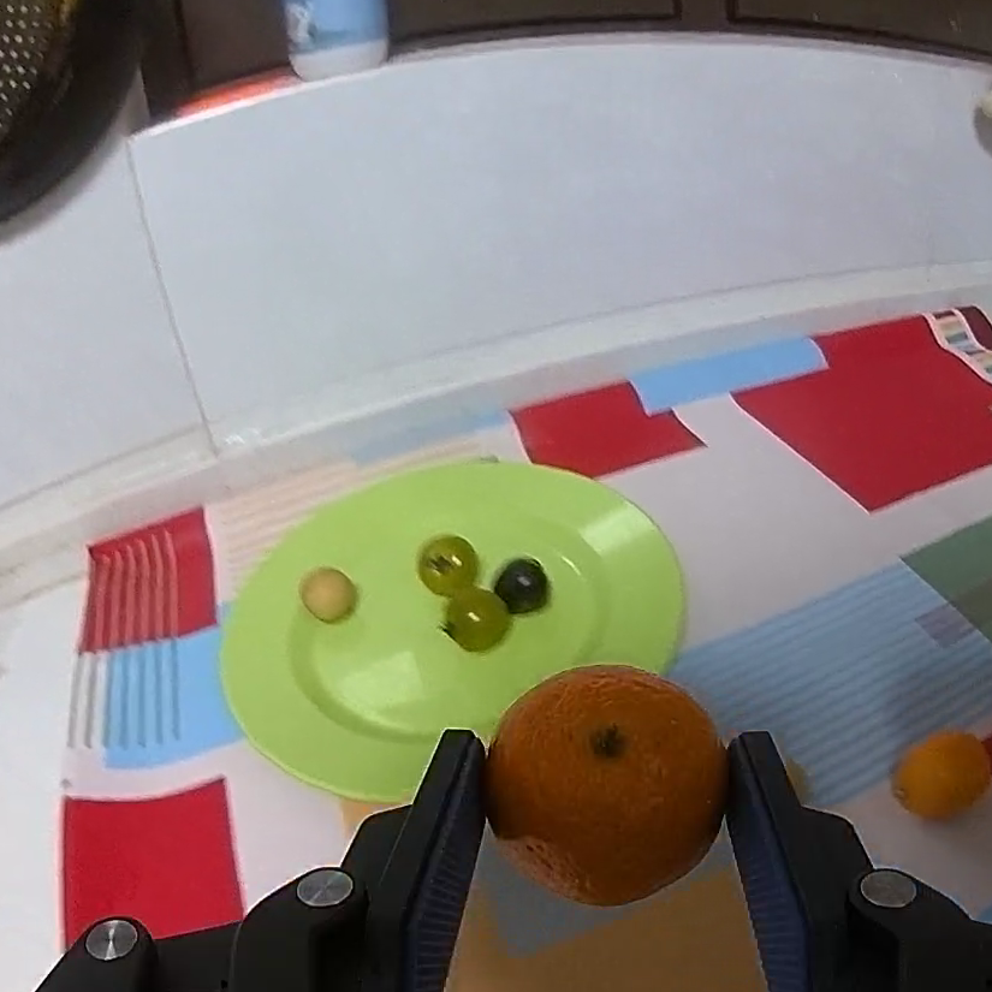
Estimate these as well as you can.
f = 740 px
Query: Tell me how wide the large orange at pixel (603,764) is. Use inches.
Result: Roughly 1.4 in.
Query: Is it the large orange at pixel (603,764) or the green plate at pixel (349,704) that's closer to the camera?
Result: The large orange.
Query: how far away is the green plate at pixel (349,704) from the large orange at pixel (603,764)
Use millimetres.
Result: Roughly 234 mm.
